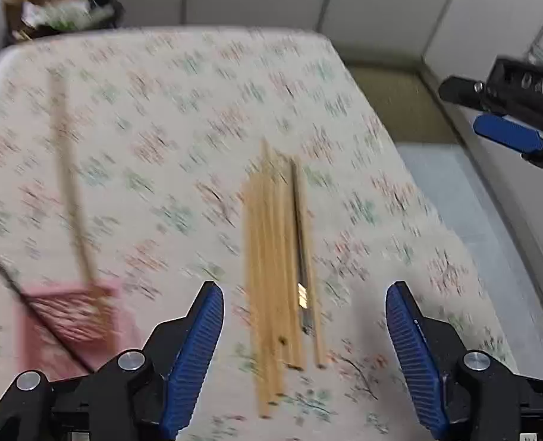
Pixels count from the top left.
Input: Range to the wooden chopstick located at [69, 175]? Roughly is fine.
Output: Close to 36cm.
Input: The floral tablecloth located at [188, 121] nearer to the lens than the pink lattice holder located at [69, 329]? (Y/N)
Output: N
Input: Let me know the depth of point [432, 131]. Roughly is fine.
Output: Depth: 102cm.
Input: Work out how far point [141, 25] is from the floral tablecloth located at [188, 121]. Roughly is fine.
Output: 67cm
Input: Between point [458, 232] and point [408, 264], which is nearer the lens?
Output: Point [408, 264], by the look of it.
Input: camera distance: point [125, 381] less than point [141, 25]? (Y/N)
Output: Y
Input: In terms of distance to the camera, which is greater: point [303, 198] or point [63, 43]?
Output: Point [63, 43], I'd say.
